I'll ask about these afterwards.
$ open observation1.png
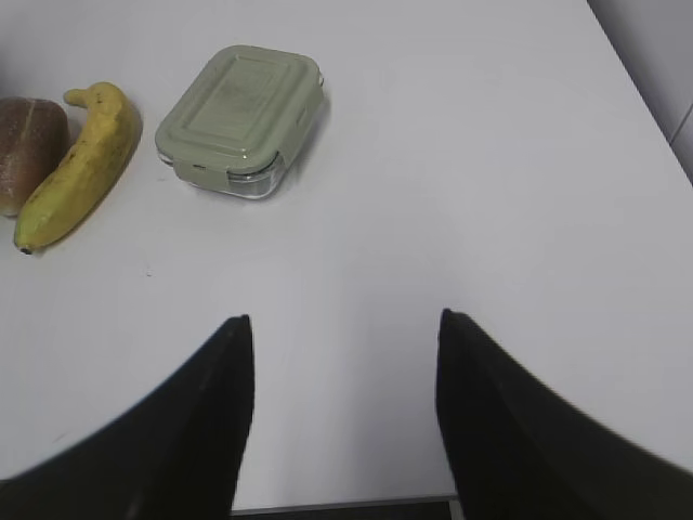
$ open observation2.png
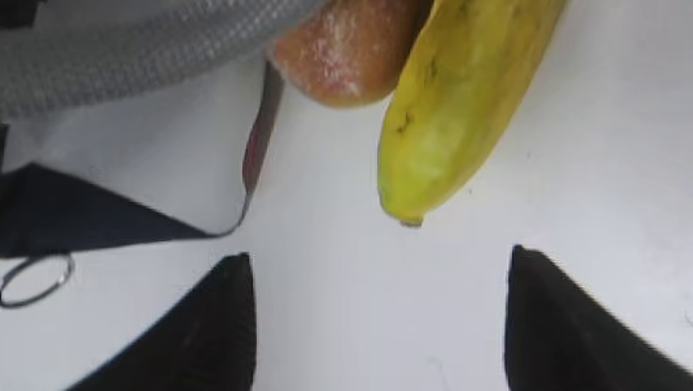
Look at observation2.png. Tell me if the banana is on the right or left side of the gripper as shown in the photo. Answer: right
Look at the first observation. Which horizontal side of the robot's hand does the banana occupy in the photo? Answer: left
